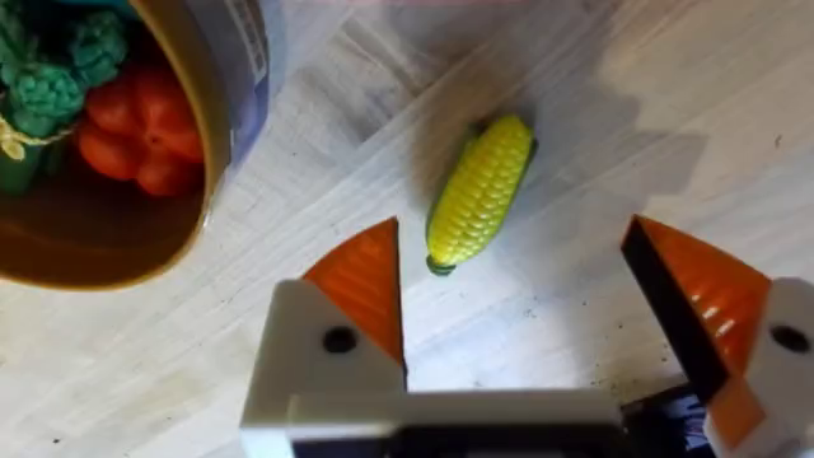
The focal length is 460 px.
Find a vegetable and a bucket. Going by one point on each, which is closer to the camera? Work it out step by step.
Vegetable: at (473, 204), depth ≈ 22.2 cm
Bucket: at (94, 235), depth ≈ 18.3 cm
Compare the depths: 18.3 < 22.2
Closer to the camera: bucket
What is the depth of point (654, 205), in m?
0.249
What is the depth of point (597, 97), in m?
0.222
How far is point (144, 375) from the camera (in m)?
0.350
